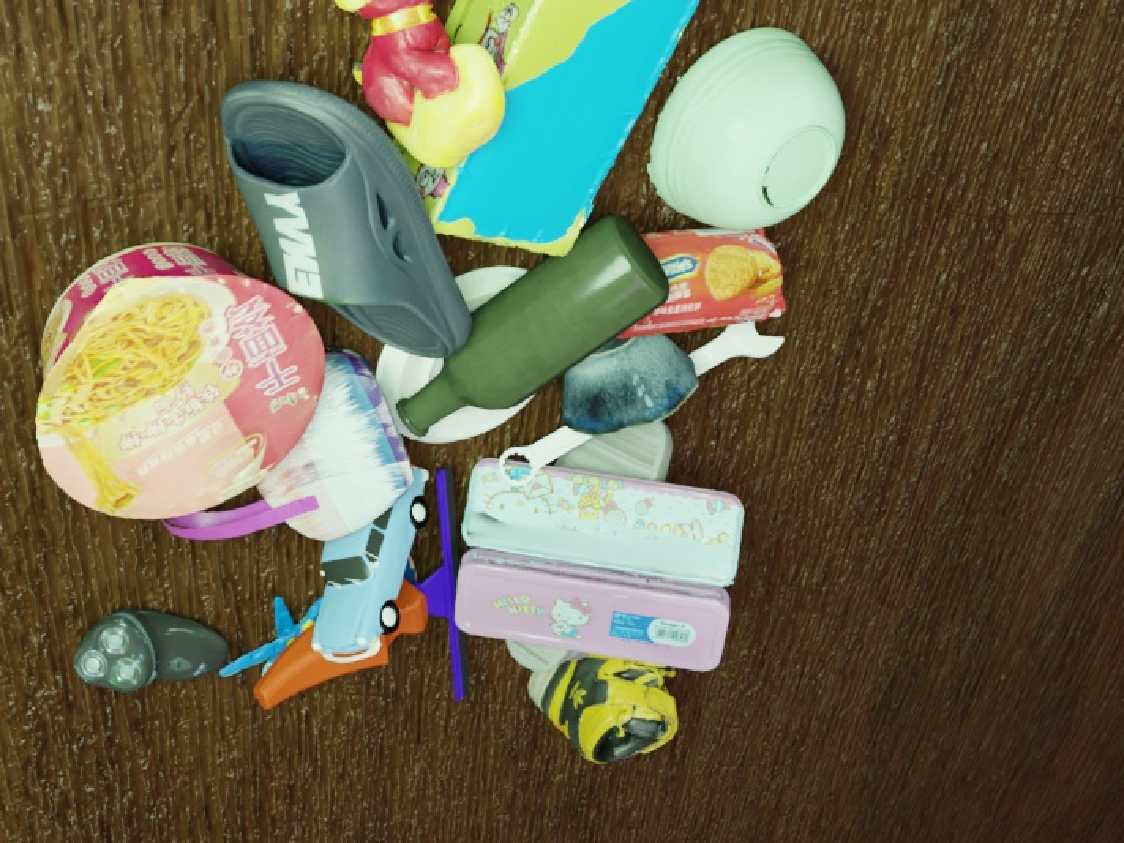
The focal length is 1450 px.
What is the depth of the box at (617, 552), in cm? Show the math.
Edge pixels: (461, 532), (735, 573)
True size ≈ 21.5 cm
Apparent size = √((735 − 461)² + (573 − 532)²) = 277 px
Distance from the camera = focal length × true size / apparent size = 1450 × 21.5 / 277 = 112.5 cm
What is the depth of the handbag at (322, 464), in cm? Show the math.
Edge pixels: (362, 358), (187, 539)
True size ≈ 17.1 cm
Apparent size = √((362 − 187)² + (539 − 358)²) = 252 px
Distance from the camera = focal length × true size / apparent size = 1450 × 17.1 / 252 = 98.4 cm
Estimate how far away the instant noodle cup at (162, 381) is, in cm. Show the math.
Edge pixels: (41, 381), (322, 381)
True size ≈ 17.2 cm
Apparent size = 322 − 41 = 281 px
Distance from the camera = focal length × true size / apparent size = 1450 × 17.2 / 281 = 88.8 cm
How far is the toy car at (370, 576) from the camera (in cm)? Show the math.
Edge pixels: (413, 468), (354, 658)
True size ≈ 14.2 cm
Apparent size = √((413 − 354)² + (658 − 468)²) = 199 px
Distance from the camera = focal length × true size / apparent size = 1450 × 14.2 / 199 = 103.5 cm
